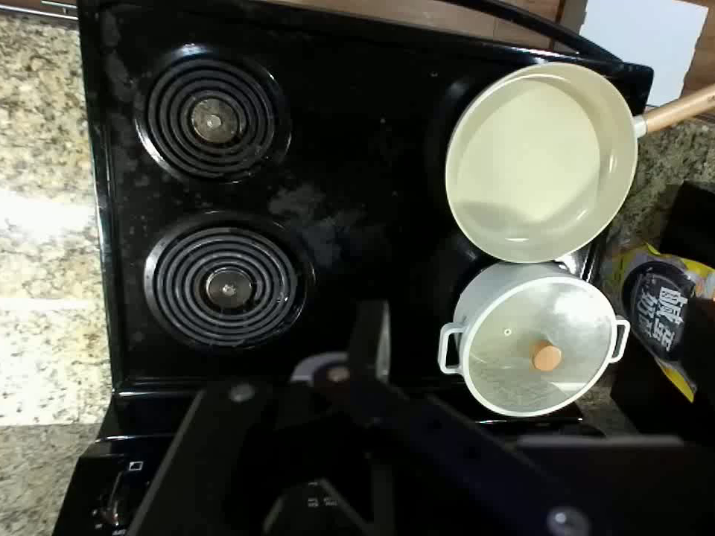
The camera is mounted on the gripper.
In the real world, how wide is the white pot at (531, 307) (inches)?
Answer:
Roughly 10 inches
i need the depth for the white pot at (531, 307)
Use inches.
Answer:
Roughly 32 inches
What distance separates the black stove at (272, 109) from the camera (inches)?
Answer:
Roughly 28 inches
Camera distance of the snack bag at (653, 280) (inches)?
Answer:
Roughly 34 inches
